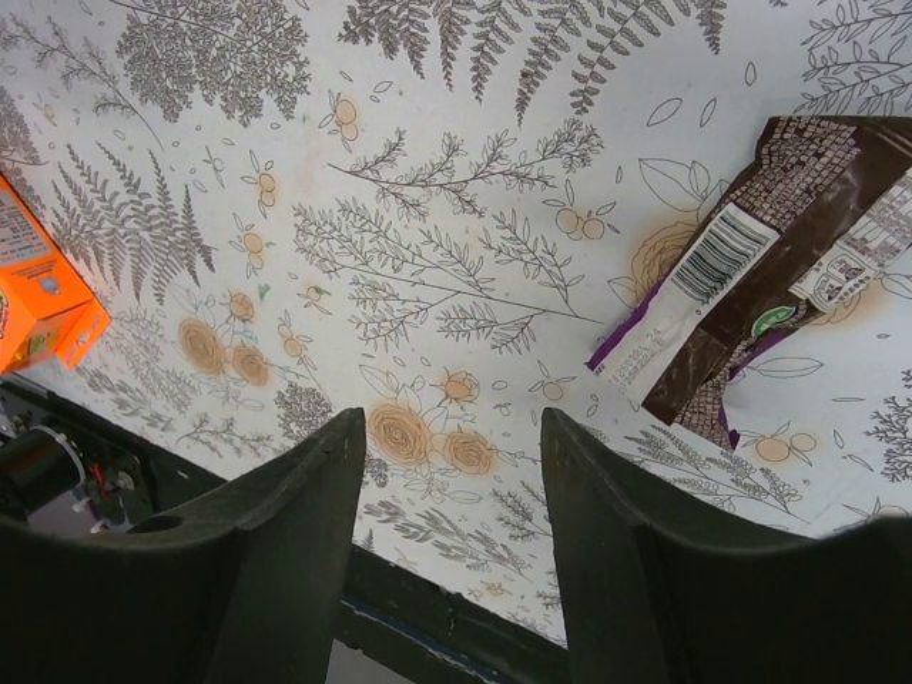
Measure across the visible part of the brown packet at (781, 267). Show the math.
Actual span ~ 4.5 cm
Opposite edges: (710, 214), (831, 304)
Apparent span = sqrt((831 - 710)**2 + (304 - 214)**2) = 151 px
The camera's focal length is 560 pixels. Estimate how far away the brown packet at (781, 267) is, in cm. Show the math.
Depth = focal length * actual span / apparent span = 560 * 4.5 / 151 = 16.7 cm
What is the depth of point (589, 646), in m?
0.093
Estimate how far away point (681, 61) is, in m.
0.175
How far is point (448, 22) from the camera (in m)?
0.201
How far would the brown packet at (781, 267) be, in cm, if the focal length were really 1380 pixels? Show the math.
Depth = focal length * actual span / apparent span = 1380 * 4.5 / 151 = 41.1 cm
